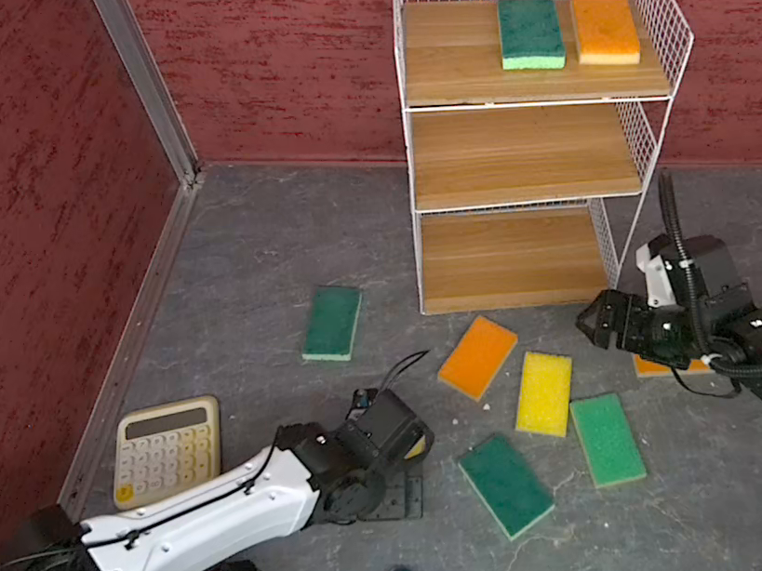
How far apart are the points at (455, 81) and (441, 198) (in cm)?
17.1
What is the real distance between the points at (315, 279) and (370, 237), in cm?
11.8
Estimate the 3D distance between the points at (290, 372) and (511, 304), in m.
0.345
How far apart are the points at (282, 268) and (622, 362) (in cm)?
55.9
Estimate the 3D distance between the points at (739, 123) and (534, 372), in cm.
57.7
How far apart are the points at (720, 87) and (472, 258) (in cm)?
50.3
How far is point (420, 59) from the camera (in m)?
0.768
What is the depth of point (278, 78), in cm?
112.8
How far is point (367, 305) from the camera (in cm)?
105.0
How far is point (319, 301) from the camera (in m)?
1.052
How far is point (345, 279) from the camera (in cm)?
108.4
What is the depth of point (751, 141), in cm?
121.9
